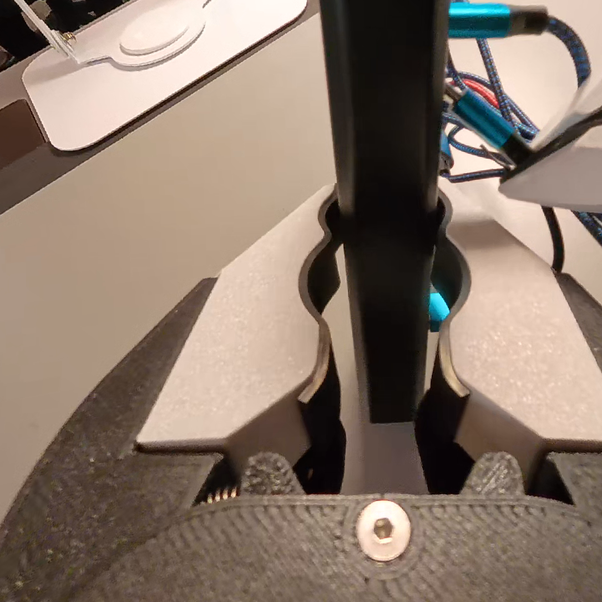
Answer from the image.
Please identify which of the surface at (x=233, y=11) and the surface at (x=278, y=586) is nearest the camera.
The surface at (x=278, y=586)
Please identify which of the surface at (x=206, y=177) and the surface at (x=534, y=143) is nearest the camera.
The surface at (x=534, y=143)
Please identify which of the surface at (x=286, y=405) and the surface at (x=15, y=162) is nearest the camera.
The surface at (x=286, y=405)
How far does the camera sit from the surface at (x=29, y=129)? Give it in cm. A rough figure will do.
38 centimetres
